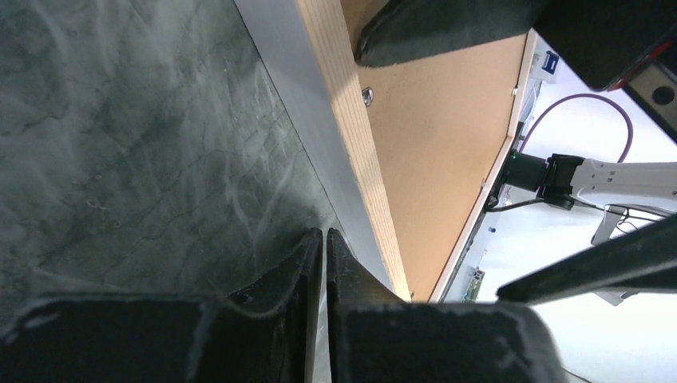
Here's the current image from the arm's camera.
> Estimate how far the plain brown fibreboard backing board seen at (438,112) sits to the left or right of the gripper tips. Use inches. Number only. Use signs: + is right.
2.8
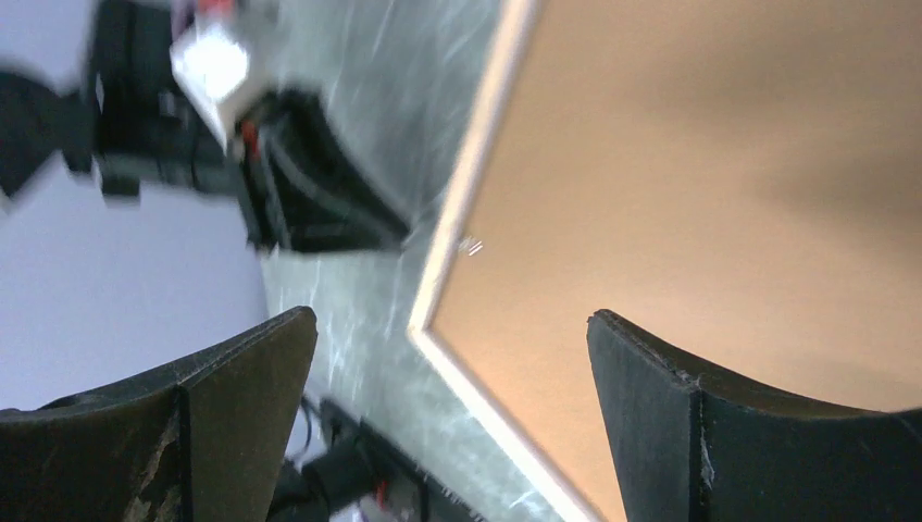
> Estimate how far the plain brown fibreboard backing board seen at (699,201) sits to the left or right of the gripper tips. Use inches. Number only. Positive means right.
4.3
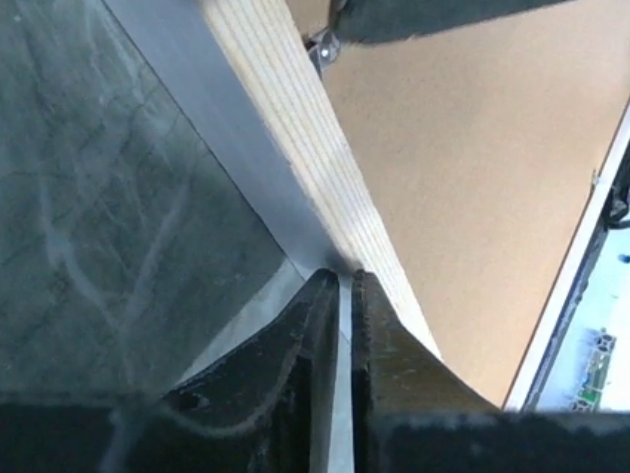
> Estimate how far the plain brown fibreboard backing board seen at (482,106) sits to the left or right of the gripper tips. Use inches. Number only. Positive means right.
1.8
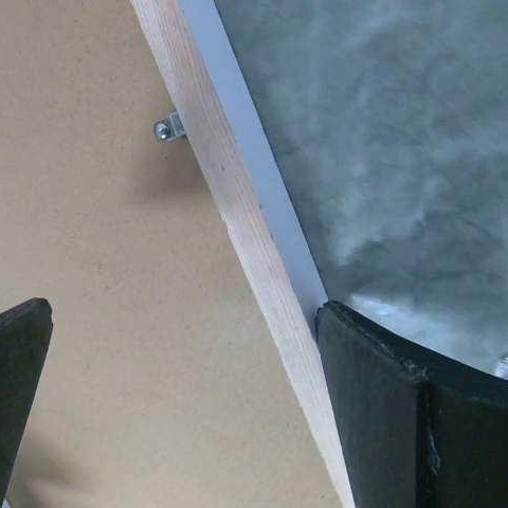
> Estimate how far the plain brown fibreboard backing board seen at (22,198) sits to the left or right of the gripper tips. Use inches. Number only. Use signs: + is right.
-3.2
